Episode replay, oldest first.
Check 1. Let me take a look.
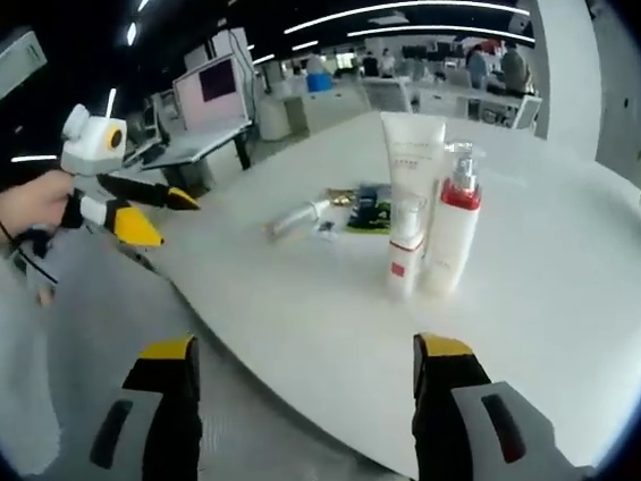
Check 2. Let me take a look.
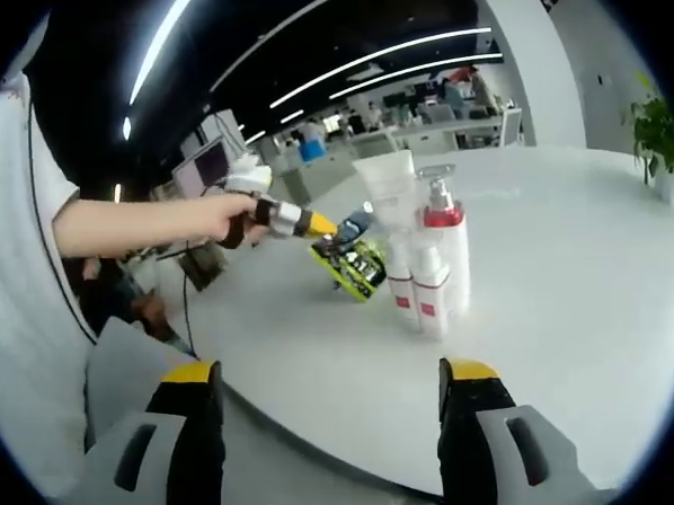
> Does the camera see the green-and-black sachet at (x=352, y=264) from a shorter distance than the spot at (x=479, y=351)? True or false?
false
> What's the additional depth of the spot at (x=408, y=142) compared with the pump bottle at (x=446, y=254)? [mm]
approx. 2006 mm
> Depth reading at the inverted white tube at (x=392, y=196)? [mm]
approx. 227 mm
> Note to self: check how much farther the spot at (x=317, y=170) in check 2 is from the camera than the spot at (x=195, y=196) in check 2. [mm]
approx. 2149 mm
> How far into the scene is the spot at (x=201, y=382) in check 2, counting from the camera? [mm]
approx. 78 mm
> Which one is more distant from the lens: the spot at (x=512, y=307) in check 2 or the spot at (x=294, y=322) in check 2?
the spot at (x=294, y=322) in check 2
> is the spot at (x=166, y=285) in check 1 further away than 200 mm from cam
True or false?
true
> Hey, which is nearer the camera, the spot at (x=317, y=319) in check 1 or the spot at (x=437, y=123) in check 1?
the spot at (x=437, y=123) in check 1
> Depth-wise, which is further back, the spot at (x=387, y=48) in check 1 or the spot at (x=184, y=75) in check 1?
the spot at (x=387, y=48) in check 1
